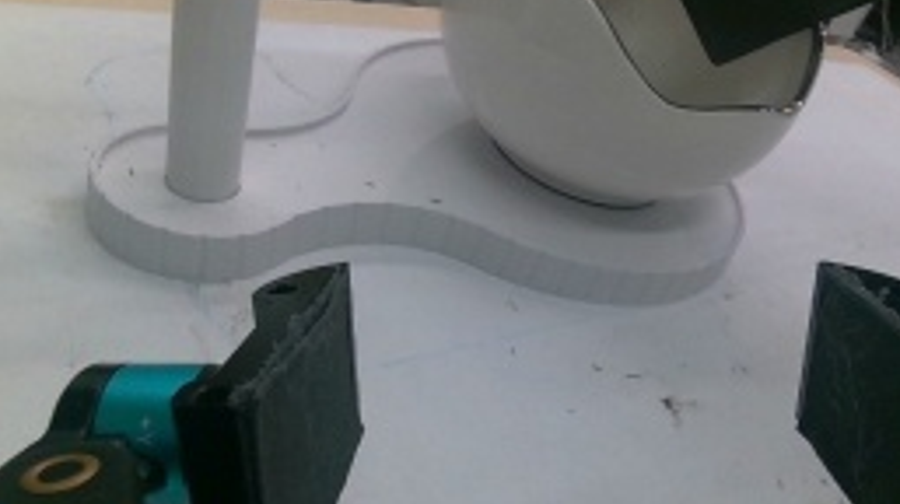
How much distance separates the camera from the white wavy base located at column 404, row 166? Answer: approx. 0.261 m
